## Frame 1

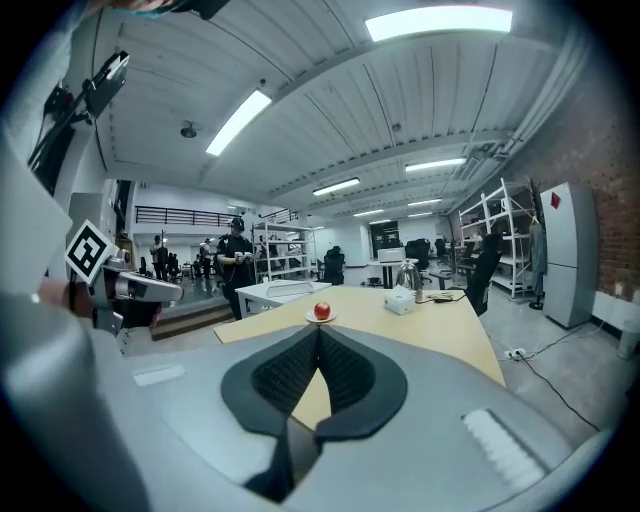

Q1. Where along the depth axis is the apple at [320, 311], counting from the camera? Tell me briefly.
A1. 2.1 ft from the camera.

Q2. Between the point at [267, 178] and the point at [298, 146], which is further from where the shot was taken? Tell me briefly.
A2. Looks like the point at [267, 178].

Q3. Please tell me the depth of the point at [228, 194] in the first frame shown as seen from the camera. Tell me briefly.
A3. I'd estimate 10.3 ft.

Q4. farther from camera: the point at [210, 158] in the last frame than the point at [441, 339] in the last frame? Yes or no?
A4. yes

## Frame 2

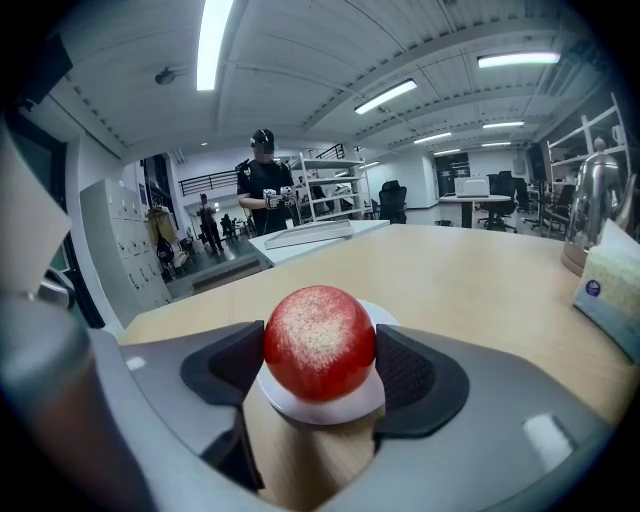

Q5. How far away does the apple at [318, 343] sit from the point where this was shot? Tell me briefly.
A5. 0.2 ft, roughly.

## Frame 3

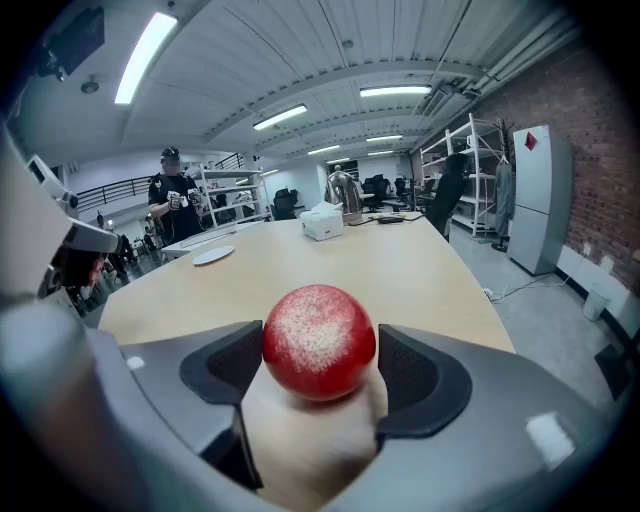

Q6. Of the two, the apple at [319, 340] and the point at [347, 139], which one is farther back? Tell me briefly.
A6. The point at [347, 139], it's more distant.

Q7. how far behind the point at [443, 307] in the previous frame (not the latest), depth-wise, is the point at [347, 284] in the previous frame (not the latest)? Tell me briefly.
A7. Around 0.4 ft, I think.

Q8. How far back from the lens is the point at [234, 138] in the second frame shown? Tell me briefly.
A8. Approximately 7.7 ft.

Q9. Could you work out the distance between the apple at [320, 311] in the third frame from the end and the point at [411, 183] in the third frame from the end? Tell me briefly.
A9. Best guess: 15.0 ft.

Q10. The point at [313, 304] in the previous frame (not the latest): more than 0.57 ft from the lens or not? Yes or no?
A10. no

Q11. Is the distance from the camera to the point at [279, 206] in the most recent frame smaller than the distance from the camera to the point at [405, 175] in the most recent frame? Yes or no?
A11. yes

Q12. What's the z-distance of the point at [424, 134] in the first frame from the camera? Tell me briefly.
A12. 6.1 ft or so.

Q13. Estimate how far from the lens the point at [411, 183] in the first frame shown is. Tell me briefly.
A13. It's about 12.3 ft away.

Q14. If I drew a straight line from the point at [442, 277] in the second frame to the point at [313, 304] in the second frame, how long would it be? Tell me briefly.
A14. About 0.8 ft.

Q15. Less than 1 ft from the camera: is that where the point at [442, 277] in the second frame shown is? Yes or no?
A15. yes

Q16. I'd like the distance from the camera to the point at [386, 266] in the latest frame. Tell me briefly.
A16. The depth is 0.8 ft.

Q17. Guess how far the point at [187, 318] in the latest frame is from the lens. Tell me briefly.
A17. Somewhere near 0.6 ft.

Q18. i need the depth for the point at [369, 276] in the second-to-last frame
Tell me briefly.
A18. Around 0.9 ft.

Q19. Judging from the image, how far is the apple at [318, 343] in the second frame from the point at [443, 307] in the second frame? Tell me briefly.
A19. About 0.6 ft.

